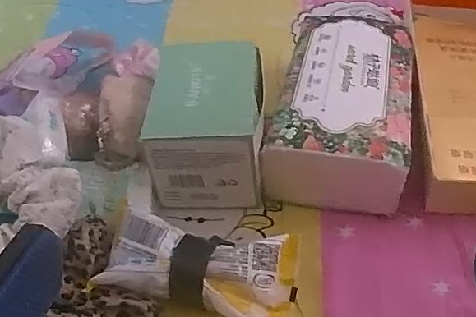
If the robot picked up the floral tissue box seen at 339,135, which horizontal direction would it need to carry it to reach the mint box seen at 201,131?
Left.
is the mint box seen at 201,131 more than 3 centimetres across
Yes.
